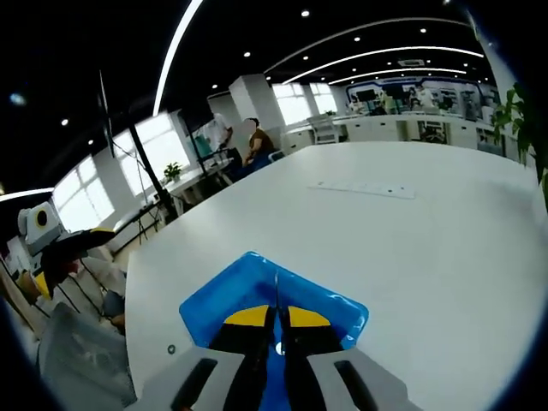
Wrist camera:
The distance separating the surface at (182, 250) and the surface at (164, 323) is roughly 0.23 m.
The distance separating the surface at (209, 191) and the surface at (213, 300) is roughly 2.63 m.
The distance separating the surface at (361, 97) and the surface at (272, 117) is roughly 2.72 m.
